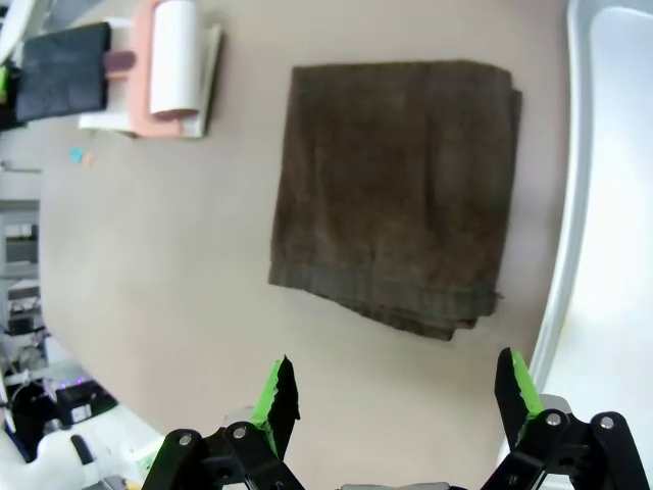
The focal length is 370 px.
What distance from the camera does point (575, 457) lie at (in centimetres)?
7.1

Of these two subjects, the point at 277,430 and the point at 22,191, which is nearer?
the point at 277,430

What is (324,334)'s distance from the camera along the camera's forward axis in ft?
0.867

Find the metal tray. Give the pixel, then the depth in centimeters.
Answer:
(612, 203), 16.5 centimeters

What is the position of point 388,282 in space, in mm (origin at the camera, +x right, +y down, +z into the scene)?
(41, 16, 226)

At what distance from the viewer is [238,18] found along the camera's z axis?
0.287 metres

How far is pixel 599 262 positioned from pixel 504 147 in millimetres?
87

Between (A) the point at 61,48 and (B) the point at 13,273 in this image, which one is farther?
(B) the point at 13,273

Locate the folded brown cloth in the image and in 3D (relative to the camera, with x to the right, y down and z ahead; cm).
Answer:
(398, 189), at (4.7, -4.1, 22.1)

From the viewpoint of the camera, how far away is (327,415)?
0.269m

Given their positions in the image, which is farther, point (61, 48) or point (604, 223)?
point (61, 48)

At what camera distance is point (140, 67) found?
0.248 metres

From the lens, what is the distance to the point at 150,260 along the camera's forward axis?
1.186 feet

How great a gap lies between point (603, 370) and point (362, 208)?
185 millimetres

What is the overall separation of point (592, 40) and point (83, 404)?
87.81 inches

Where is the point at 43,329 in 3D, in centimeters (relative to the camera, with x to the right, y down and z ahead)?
(-151.2, 39.6, 160.6)

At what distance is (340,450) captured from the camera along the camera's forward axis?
26.5cm

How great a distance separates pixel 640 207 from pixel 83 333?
0.640m

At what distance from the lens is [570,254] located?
0.548 feet
